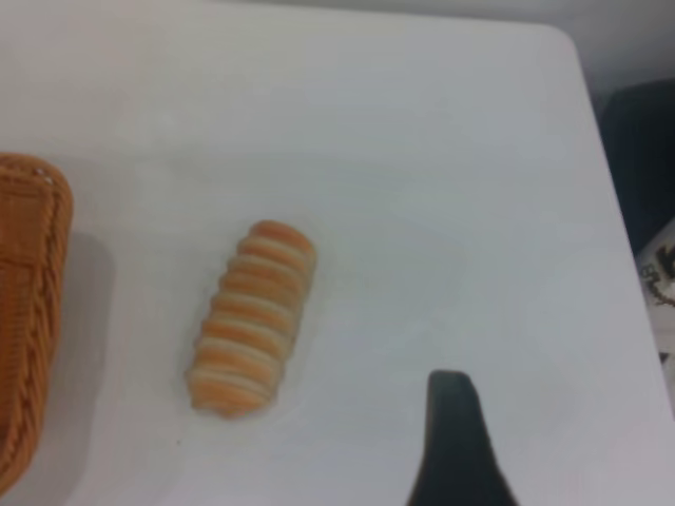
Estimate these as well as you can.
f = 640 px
**What's the depth to the bread?
(a) 33.6 inches
(b) 16.7 inches**
b

**Measure longest side of the bread.
(a) 5.5 inches
(b) 9.6 inches
(c) 3.2 inches
(d) 16.7 inches**
a

**Planning a pinch grasp on the bread: how wide is it?
(a) 0.9 inches
(b) 2.4 inches
(c) 1.4 inches**
b

